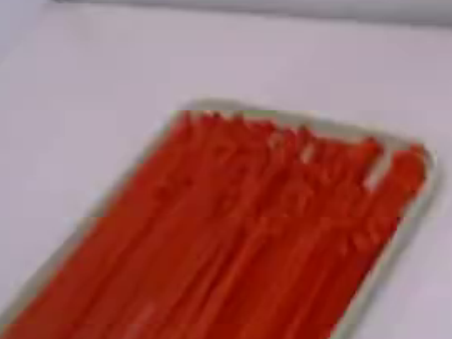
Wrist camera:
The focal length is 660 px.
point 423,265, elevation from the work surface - 0 centimetres.
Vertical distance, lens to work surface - 35 centimetres.
